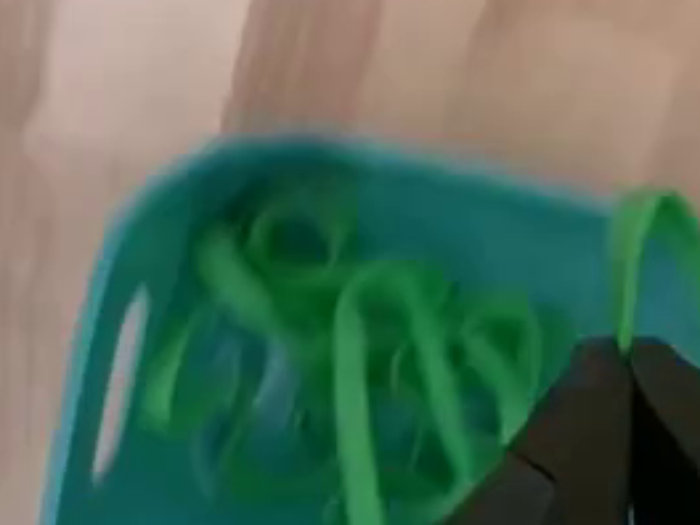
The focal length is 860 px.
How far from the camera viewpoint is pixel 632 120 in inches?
7.56

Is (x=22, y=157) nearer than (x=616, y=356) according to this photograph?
No

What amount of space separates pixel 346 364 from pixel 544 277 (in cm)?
5.2

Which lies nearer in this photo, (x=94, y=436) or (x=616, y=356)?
(x=616, y=356)

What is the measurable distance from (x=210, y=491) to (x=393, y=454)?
4.1 centimetres

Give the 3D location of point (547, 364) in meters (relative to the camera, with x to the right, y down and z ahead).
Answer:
(0.046, 0.024, 0.195)

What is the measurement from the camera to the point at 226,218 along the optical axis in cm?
18.2

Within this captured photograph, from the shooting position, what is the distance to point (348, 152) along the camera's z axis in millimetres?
156

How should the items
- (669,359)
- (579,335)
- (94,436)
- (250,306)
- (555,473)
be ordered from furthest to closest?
1. (579,335)
2. (250,306)
3. (94,436)
4. (669,359)
5. (555,473)

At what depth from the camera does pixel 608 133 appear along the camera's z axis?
0.632 feet

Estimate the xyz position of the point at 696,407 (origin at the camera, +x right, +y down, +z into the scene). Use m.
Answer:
(0.033, 0.014, 0.077)

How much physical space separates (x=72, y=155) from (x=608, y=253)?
11.7 centimetres

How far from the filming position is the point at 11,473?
0.697 feet

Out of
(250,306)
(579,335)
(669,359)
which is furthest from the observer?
(579,335)

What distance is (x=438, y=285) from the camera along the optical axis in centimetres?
19.1

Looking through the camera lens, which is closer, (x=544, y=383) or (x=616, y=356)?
(x=616, y=356)

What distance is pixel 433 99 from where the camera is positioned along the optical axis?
191mm

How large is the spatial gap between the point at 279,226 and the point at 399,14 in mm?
52

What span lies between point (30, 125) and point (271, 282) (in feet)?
0.195

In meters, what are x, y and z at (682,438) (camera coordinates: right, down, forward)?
(0.029, 0.016, 0.072)

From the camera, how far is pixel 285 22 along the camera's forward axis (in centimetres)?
18.7

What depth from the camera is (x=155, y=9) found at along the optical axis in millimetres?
187

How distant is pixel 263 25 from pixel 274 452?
0.095m
